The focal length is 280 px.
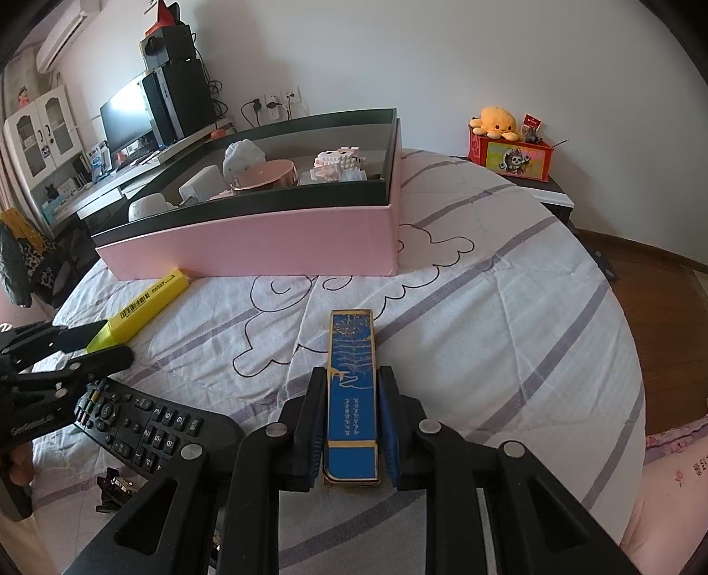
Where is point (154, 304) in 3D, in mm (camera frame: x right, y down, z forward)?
(-143, 10, 165)

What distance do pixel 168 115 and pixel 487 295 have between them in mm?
1273

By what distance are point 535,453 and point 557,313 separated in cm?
7.8

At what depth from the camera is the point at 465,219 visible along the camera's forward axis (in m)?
0.193

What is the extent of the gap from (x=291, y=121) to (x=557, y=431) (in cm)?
38.8

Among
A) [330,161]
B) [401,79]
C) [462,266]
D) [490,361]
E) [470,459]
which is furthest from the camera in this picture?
[401,79]

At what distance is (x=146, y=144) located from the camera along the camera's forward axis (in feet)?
3.599

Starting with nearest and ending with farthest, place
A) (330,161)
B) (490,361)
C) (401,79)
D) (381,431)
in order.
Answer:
1. (381,431)
2. (490,361)
3. (330,161)
4. (401,79)

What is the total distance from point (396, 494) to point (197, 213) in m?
0.180

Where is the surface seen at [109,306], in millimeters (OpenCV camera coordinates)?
(-225, 13, 186)

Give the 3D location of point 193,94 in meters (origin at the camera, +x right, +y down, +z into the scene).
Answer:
(-0.679, -0.850, 0.851)

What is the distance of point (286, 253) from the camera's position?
16.2cm

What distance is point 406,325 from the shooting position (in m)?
0.134

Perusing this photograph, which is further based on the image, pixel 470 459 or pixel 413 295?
pixel 413 295

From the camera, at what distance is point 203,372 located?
0.426ft

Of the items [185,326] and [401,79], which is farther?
[401,79]

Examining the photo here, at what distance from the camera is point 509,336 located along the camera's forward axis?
0.391 ft

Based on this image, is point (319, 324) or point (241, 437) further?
point (319, 324)

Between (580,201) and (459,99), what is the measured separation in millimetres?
828

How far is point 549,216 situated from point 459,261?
115 millimetres

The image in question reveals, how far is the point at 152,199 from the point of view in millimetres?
203

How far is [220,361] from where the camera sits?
0.438 ft

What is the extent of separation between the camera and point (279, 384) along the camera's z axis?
12.1cm
